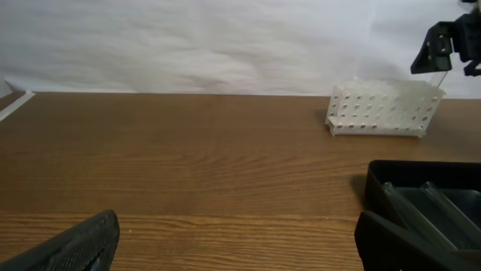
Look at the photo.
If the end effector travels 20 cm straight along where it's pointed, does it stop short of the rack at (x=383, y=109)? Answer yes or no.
Yes
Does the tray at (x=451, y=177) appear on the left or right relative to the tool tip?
right
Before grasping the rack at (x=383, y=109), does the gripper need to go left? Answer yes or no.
No
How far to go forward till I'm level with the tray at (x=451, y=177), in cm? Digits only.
22.0
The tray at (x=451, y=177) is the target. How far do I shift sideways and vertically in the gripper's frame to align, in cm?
right: 28.4, down: 12.5
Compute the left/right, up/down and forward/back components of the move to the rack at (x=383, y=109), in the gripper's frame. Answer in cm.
right: 24.8, down: 8.0, forward: 36.3
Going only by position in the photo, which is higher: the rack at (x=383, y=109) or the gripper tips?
The rack at (x=383, y=109)
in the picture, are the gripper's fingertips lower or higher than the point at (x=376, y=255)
Higher
